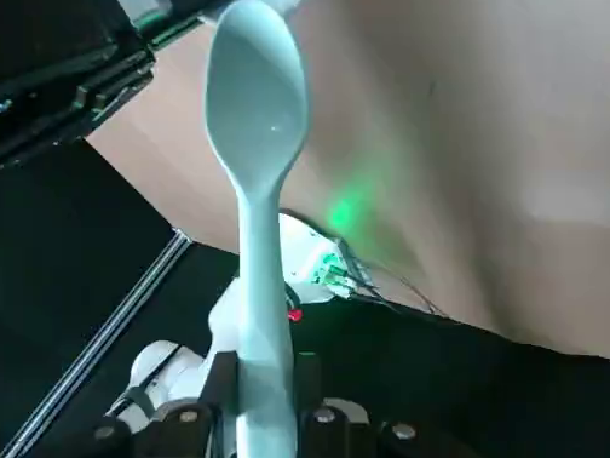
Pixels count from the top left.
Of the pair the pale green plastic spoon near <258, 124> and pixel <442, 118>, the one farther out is pixel <442, 118>.
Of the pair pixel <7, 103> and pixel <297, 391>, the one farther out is pixel <7, 103>.
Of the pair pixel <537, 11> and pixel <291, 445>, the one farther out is pixel <537, 11>.
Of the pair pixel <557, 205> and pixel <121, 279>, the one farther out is pixel <121, 279>.
